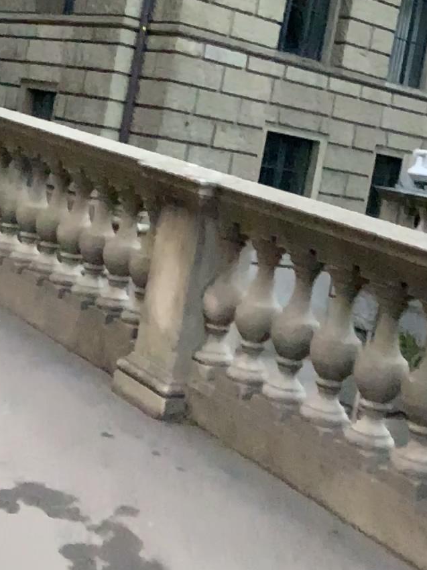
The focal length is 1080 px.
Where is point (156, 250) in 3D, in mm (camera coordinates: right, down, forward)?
(-254, -157, 4871)

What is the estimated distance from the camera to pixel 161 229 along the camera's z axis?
484 cm

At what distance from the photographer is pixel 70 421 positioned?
4554 mm

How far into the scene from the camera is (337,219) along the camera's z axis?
3933mm

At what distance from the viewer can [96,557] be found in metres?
3.38

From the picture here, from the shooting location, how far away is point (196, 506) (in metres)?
3.89

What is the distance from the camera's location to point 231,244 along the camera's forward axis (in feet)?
15.1

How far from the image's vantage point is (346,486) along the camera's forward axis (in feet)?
12.7

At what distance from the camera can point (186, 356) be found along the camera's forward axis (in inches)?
188

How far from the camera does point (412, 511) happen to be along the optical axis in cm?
366
